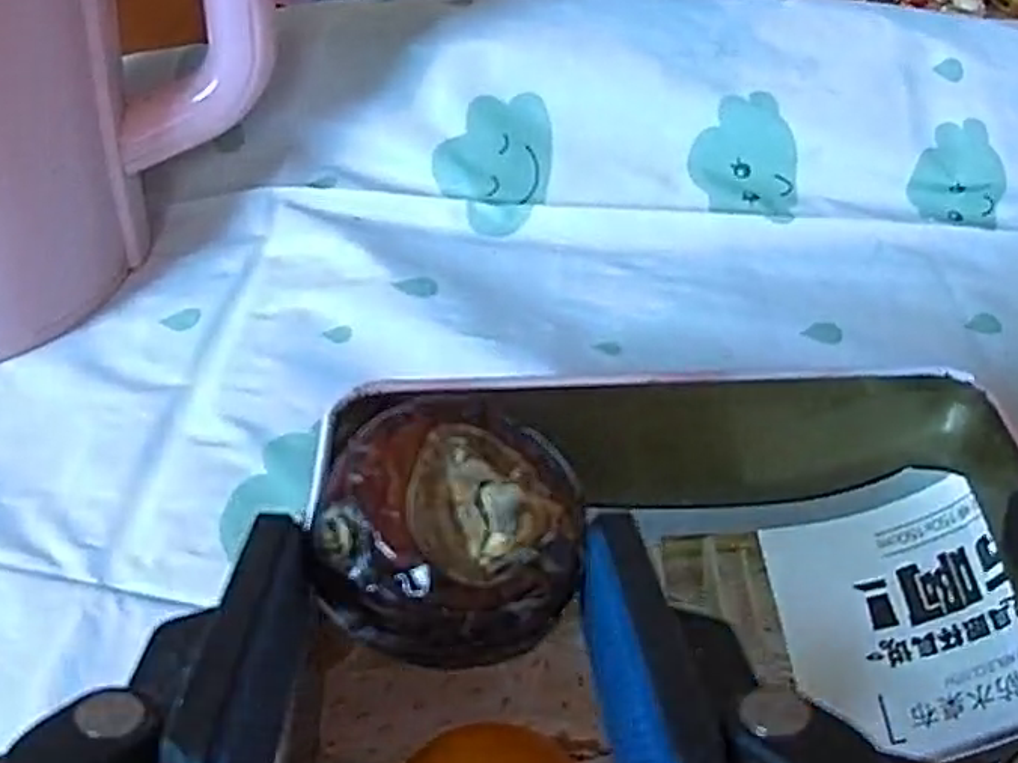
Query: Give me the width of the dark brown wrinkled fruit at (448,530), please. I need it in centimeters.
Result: Around 3.4 cm, I'd say.
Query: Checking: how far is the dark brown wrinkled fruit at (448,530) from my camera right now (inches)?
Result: That's 4.3 in.
